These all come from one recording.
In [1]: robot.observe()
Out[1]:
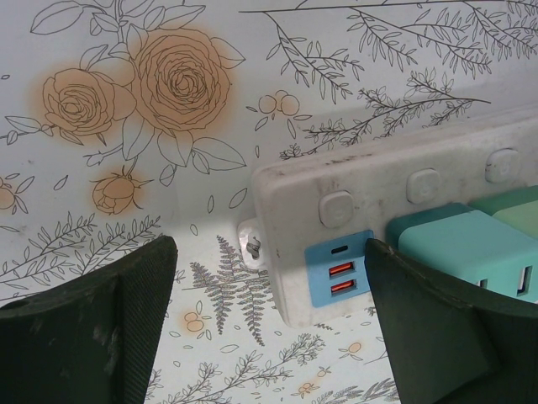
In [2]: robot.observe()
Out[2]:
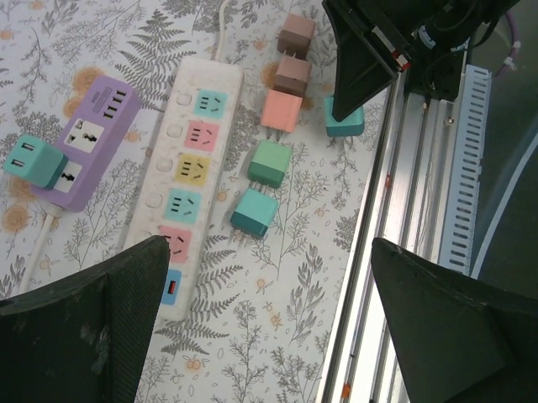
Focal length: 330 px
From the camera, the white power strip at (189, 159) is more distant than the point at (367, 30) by 7 centimeters.
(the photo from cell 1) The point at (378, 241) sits 13 centimeters from the camera.
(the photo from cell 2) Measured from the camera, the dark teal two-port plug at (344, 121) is 38 centimeters away.
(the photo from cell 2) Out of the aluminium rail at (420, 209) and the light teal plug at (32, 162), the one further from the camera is the aluminium rail.
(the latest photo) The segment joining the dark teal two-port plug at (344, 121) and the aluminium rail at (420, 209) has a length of 14 centimeters.
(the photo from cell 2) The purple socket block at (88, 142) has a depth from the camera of 36 centimeters.
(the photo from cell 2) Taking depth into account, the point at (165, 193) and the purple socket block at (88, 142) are 11 centimeters apart.
